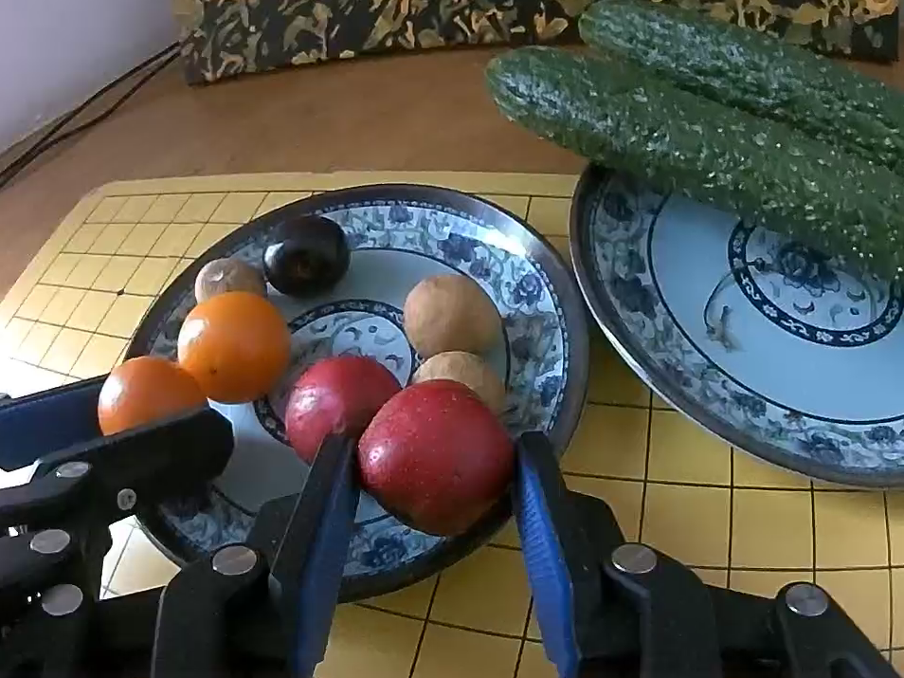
Which way must the red fruit at x=434, y=456 move to reach the blue-patterned plate at x=834, y=375, left or right?
Answer: Right
If the fingers spread to 7cm, is the red fruit at x=434, y=456 too wide for them?
Answer: No
